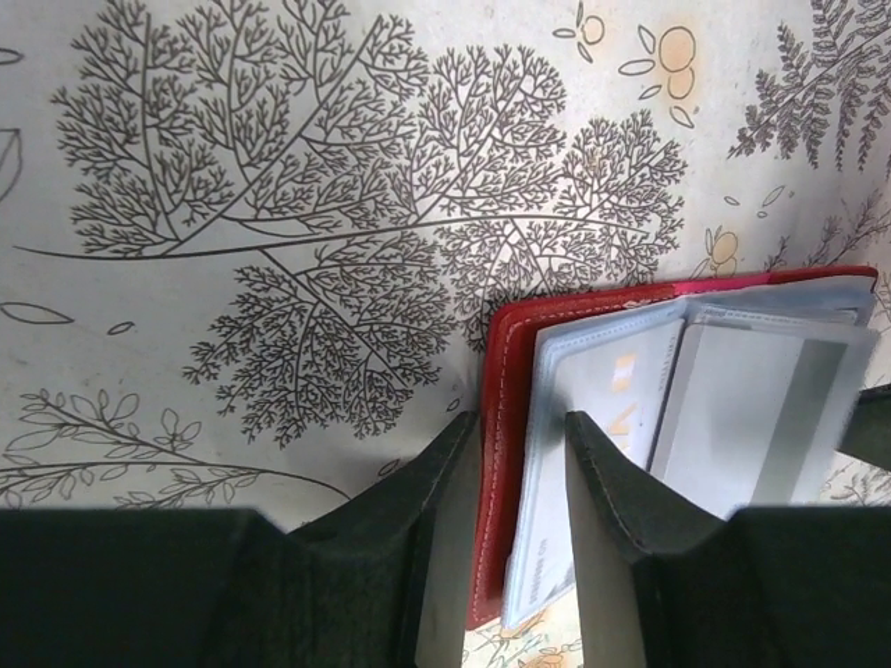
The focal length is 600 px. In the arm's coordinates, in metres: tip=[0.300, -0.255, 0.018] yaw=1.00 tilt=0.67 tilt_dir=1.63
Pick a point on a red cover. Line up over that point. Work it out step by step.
Red cover: pixel (524, 316)
Going straight down, the gripper lands at: (524, 415)
Offset right in the picture: about 0.003 m
Offset up in the picture: about 0.025 m
Picture right, in the arm's axes = (cos(yaw), sin(yaw)) = (cos(1.00), sin(1.00)) = (0.540, 0.841)
Picture up, in the arm's axes = (-sin(yaw), cos(yaw)) = (-0.841, 0.540)
Move = offset right * picture right + offset up * picture up = 0.003 * (0.540, 0.841) + 0.025 * (-0.841, 0.540) = (-0.019, 0.016) m
Target = tip + move = (0.300, -0.255) + (-0.019, 0.016) = (0.281, -0.239) m
Length of the move = sqrt((-0.019)^2 + 0.016^2) = 0.025 m
Lined up before moving (within 0.02 m)? 0.025 >= 0.02, so no
